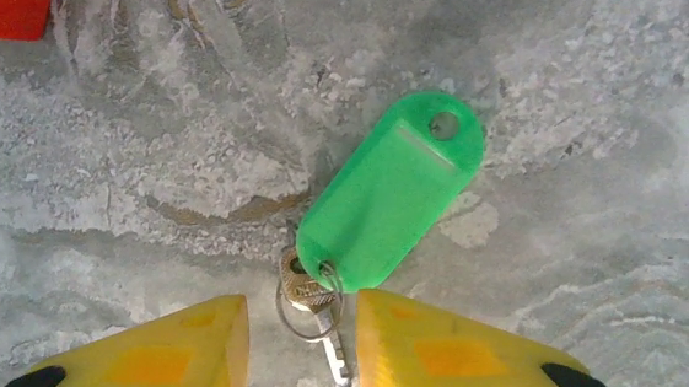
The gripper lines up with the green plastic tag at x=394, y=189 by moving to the right.
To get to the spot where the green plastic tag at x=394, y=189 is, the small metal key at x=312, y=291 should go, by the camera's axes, 1.7cm right, 2.4cm up and 0.9cm back.
